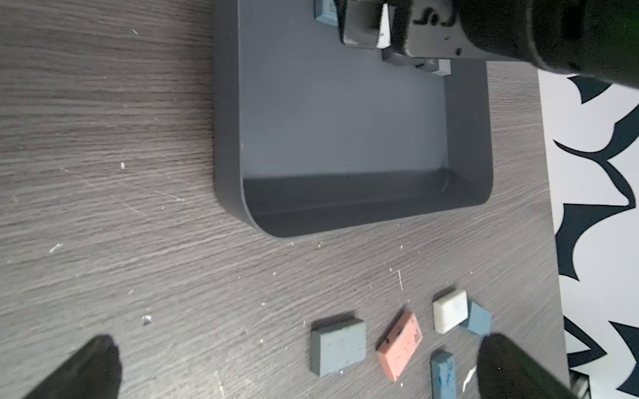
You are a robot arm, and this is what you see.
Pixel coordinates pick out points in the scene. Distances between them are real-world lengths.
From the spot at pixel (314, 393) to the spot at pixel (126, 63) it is 0.224 m.
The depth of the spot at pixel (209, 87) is 0.206 m.
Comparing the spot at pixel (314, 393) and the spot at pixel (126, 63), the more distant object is the spot at pixel (314, 393).
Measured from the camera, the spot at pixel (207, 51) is 0.204 m away.
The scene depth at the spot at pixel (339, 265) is 0.281 m.
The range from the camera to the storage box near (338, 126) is 0.276 m.
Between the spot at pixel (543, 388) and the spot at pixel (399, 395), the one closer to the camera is the spot at pixel (543, 388).
